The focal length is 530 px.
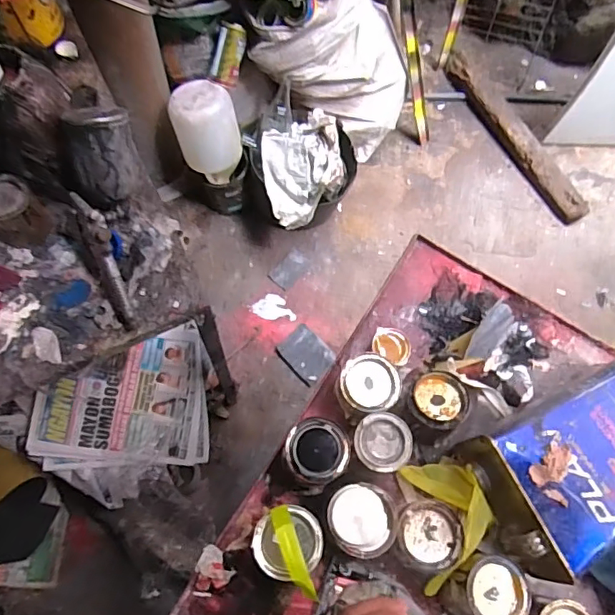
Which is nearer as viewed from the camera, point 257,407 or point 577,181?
point 257,407

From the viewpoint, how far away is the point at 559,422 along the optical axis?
1.910ft

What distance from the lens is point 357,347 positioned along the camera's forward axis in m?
0.72

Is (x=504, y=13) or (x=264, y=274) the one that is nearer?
(x=264, y=274)

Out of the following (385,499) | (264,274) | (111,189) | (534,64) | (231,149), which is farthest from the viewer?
(534,64)

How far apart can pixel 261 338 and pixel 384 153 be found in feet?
2.44

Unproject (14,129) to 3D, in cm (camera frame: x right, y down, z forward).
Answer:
(-35.2, -21.4, 63.3)

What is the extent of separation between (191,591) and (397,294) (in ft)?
1.50

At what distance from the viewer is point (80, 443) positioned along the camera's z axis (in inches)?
41.63

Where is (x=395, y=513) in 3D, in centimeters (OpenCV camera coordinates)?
(9.6, 22.5, 57.7)

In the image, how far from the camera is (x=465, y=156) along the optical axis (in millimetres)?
1745

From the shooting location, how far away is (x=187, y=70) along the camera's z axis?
53.51 inches

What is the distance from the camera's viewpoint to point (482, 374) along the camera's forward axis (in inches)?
28.11

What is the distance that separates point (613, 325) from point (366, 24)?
1.11m

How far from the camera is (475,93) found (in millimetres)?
1754

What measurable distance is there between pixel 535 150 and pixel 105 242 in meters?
1.48

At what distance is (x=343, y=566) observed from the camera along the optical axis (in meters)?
0.62

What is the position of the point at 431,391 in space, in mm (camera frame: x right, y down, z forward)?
(150, 101, 636)

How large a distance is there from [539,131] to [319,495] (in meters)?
1.58

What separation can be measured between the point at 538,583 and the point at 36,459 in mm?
898

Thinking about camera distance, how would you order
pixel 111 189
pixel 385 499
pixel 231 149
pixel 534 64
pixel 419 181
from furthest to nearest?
pixel 534 64 > pixel 419 181 > pixel 231 149 > pixel 111 189 > pixel 385 499

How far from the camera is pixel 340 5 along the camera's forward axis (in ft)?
4.08

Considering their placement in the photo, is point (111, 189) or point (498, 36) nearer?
point (111, 189)
